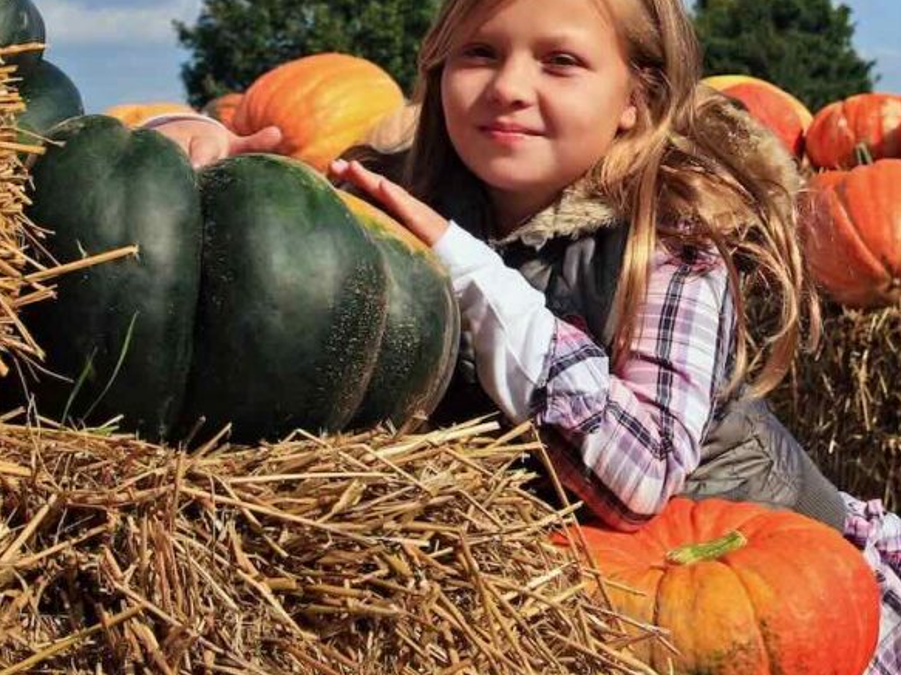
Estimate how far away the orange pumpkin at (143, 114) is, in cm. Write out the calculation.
Endpoints: (104, 115), (192, 108)
True size ~ 32.9 cm
Size in pixels = sqrt((192 - 104)**2 + (115 - 108)**2) = 88 px
Focal length ~ 1630 px
Depth = focal length * true size / size in pixels = 1630 * 32.9 / 88 = 609.4 cm
